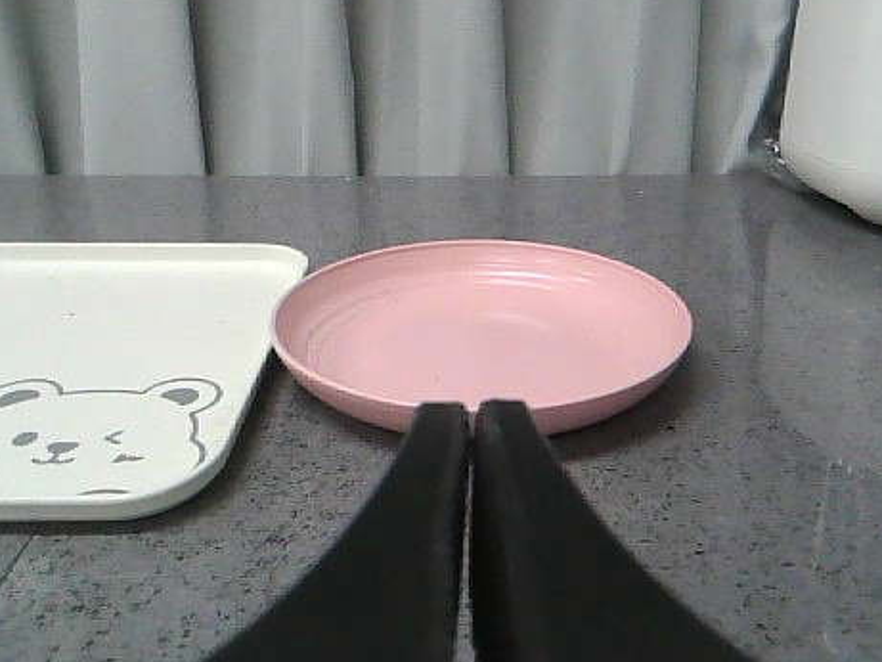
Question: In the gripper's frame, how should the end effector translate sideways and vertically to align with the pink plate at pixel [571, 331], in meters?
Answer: Aligning the claw with the pink plate at pixel [571, 331] in the gripper frame takes 0.051 meters to the right and 0.148 meters down.

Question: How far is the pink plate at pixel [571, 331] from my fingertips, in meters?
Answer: 0.363 meters, roughly.

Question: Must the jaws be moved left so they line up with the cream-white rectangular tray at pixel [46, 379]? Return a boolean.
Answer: True

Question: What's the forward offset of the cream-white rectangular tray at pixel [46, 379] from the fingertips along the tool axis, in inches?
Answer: Still 11.1 inches.

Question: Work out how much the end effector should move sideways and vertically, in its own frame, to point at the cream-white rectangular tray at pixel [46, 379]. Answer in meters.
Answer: It's 0.192 meters to the left and 0.146 meters down in the gripper's frame.

